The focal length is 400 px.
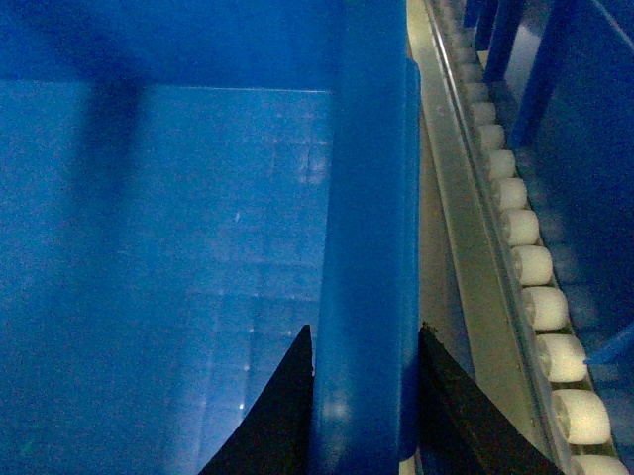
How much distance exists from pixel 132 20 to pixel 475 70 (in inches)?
14.21

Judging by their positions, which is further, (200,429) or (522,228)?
(522,228)

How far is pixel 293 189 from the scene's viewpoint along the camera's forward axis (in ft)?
0.84

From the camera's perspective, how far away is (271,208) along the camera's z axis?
0.25 m

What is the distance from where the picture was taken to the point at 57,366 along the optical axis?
22.9cm

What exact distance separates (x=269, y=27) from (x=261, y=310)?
0.527 feet

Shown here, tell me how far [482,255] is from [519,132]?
0.12 meters

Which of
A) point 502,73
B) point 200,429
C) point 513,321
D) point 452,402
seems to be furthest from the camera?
point 502,73

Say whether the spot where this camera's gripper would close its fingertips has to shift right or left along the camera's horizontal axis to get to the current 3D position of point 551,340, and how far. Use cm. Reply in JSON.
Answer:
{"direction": "right", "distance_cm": 14.4}

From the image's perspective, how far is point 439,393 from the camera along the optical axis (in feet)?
0.25

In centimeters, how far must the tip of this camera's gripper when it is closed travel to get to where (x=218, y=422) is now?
15.2

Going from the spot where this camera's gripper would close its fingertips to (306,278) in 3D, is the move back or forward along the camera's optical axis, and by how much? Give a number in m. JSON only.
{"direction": "forward", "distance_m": 0.136}

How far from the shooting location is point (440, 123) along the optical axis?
430mm

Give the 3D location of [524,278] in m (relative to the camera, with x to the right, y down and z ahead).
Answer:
(0.150, 0.025, 0.297)

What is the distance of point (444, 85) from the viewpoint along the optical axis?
472 mm

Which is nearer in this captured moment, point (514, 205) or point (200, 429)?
point (200, 429)

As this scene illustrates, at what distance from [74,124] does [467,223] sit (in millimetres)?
315

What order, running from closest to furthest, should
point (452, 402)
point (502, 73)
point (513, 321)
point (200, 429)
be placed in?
point (452, 402) → point (200, 429) → point (513, 321) → point (502, 73)

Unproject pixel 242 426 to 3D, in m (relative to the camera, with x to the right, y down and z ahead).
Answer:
(-0.014, 0.030, 0.066)

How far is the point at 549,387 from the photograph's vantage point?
256 mm

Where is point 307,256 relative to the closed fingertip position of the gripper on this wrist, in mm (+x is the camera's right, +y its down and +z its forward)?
(-19, -16, 140)

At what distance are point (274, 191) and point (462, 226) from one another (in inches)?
7.04

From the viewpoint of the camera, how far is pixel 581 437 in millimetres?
228

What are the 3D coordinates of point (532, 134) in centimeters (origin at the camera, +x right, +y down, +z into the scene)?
(17.3, -9.3, 32.8)

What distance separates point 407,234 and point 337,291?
0.02 metres

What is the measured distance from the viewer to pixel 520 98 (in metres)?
0.34

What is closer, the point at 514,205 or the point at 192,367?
the point at 192,367
